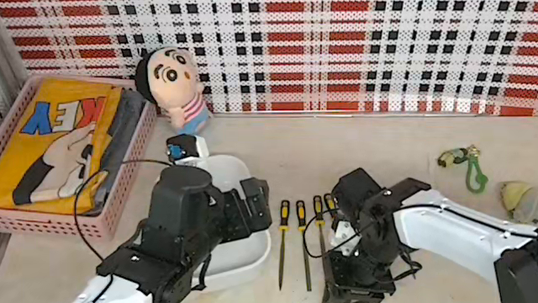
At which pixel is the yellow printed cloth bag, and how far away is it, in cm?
(58, 149), 109.1 cm
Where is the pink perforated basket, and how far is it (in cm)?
(49, 155), 108.6 cm
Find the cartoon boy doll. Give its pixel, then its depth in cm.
(166, 77), 110.4 cm
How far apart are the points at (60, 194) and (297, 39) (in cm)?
50.7
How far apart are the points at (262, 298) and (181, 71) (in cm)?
44.1
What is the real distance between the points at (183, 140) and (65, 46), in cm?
54.4
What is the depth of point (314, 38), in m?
1.157
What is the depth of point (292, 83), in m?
1.252
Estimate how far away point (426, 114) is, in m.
1.275
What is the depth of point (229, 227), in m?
0.774
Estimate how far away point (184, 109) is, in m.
1.155
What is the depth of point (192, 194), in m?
0.649
